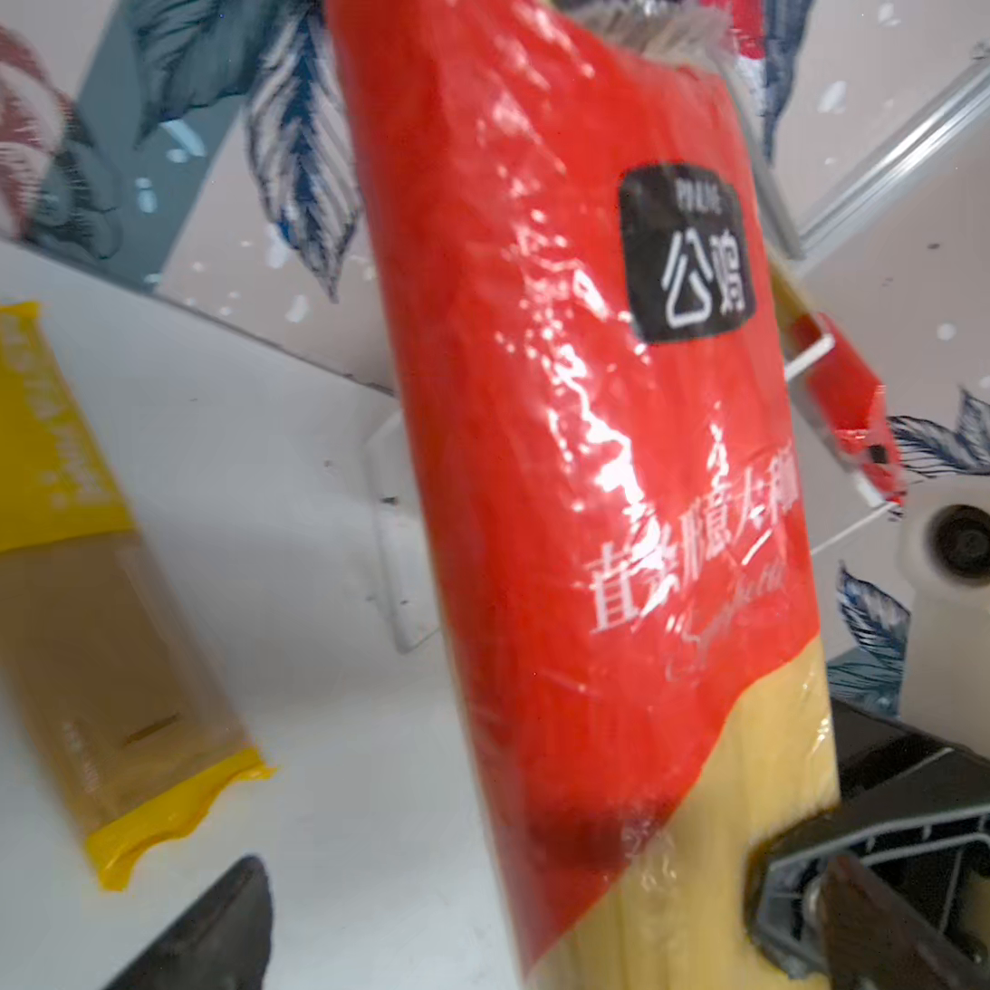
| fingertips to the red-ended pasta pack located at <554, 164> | 9.9 cm |
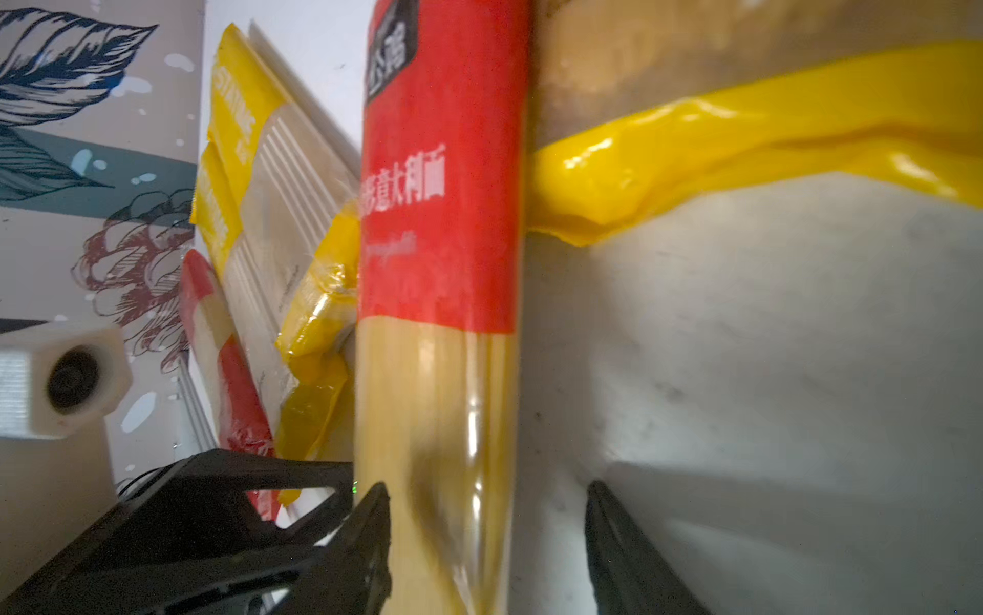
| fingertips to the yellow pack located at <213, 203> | 31.5 cm |
